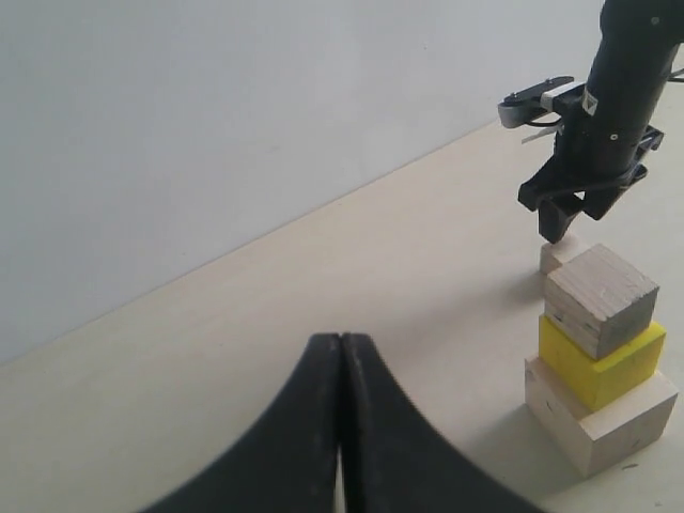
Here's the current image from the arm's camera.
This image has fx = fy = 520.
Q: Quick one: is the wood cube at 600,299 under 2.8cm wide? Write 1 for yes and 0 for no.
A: 0
